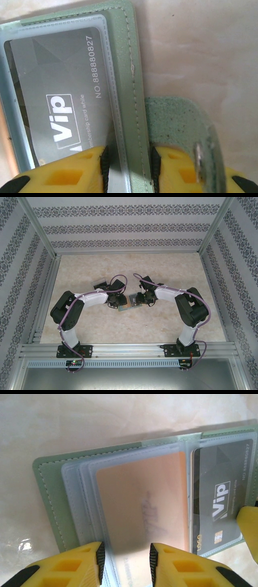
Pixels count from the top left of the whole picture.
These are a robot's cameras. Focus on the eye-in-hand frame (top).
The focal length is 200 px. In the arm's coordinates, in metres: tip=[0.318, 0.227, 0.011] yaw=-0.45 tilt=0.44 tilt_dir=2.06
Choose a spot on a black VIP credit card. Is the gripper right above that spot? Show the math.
Black VIP credit card: at (62, 88)
Spot straight below the gripper: (131, 155)
Offset right in the picture ~ -0.031 m
Offset up in the picture ~ 0.032 m
Picture right, in the arm's axes = (cos(yaw), sin(yaw)) = (cos(-0.45), sin(-0.45)) = (0.900, -0.435)
Picture up, in the arm's axes = (-sin(yaw), cos(yaw)) = (0.435, 0.900)
Move = offset right * picture right + offset up * picture up = -0.031 * (0.900, -0.435) + 0.032 * (0.435, 0.900) = (-0.014, 0.042) m
New position = tip + move = (0.318, 0.227) + (-0.014, 0.042) = (0.304, 0.269) m
Distance to move = sqrt((-0.014)**2 + 0.042**2) = 0.044 m
Lined up (within 0.02 m)? 0.044 >= 0.02, so no
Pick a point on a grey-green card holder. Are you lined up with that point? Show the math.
Grey-green card holder: at (131, 54)
Spot straight below the gripper: (131, 155)
Offset right in the picture ~ 0.002 m
Offset up in the picture ~ 0.048 m
Picture right, in the arm's axes = (cos(yaw), sin(yaw)) = (cos(-0.45), sin(-0.45)) = (0.900, -0.435)
Picture up, in the arm's axes = (-sin(yaw), cos(yaw)) = (0.435, 0.900)
Move = offset right * picture right + offset up * picture up = 0.002 * (0.900, -0.435) + 0.048 * (0.435, 0.900) = (0.023, 0.042) m
New position = tip + move = (0.318, 0.227) + (0.023, 0.042) = (0.341, 0.269) m
Distance to move = sqrt(0.023**2 + 0.042**2) = 0.048 m
Lined up (within 0.02 m)? 0.048 >= 0.02, so no
